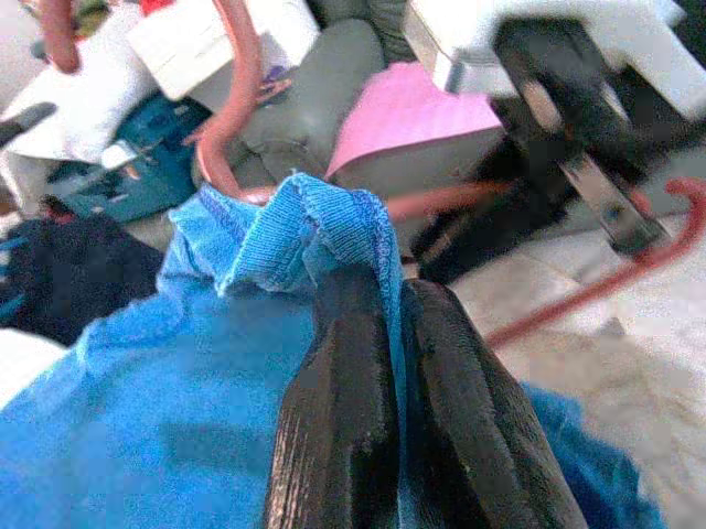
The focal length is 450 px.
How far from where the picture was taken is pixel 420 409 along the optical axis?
0.062 meters

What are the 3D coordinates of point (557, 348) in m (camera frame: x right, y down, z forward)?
(0.401, 0.168, 0.878)

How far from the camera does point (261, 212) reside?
0.327ft

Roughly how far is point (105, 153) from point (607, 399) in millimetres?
1238

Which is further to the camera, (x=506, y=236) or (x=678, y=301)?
(x=678, y=301)

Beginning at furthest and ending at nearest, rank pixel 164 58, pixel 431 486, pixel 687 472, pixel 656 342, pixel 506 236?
pixel 164 58 → pixel 656 342 → pixel 687 472 → pixel 506 236 → pixel 431 486

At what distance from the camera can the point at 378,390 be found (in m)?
0.061

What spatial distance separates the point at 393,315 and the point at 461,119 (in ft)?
2.595

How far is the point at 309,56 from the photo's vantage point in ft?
3.640

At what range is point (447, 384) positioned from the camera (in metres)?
0.061

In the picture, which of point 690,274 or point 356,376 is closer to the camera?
point 356,376

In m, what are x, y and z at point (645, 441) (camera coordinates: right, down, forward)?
(0.481, 0.294, 0.731)

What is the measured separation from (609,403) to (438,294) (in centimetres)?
86.5

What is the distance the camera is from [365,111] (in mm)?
982

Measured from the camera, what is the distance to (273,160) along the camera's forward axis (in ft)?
3.300

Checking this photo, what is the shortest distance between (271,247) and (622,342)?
0.918m

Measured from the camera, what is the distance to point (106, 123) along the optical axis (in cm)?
102.8

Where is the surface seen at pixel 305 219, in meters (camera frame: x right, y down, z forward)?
(-0.011, -0.010, 0.099)

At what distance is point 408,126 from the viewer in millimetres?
859

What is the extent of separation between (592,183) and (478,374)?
0.089 metres

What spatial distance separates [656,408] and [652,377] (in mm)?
56

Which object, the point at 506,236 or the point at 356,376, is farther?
the point at 506,236

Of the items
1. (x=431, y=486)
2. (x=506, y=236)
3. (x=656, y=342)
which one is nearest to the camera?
(x=431, y=486)
